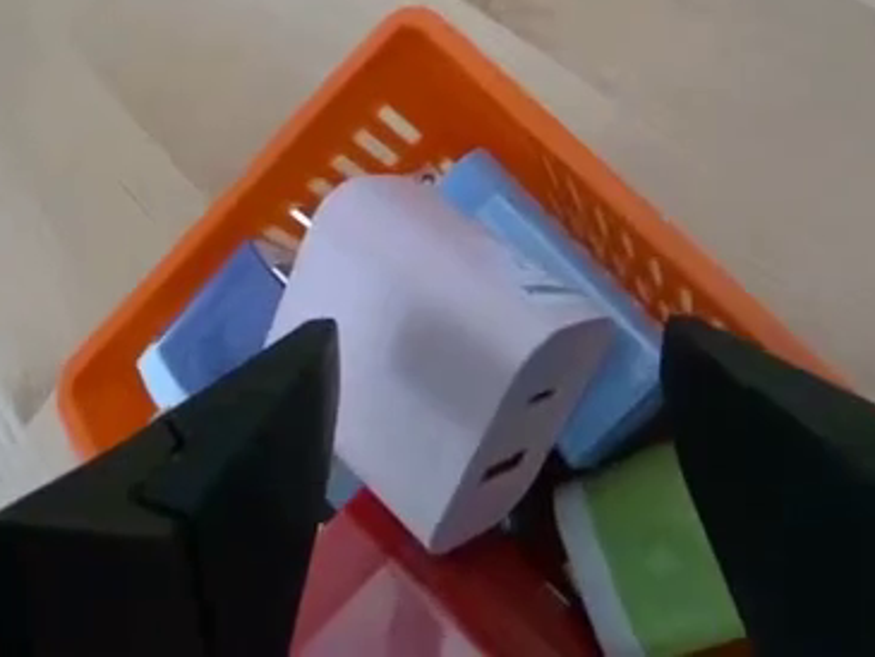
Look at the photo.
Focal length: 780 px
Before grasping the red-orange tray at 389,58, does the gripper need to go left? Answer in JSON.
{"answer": true}
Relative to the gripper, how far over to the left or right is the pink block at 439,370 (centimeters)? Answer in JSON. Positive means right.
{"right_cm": -1.0}
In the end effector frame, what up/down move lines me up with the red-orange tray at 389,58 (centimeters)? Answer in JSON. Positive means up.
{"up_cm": 3.2}
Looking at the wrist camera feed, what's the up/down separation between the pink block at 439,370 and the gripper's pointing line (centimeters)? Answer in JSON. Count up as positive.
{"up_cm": -0.4}
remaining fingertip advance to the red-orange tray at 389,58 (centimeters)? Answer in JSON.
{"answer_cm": 5.8}
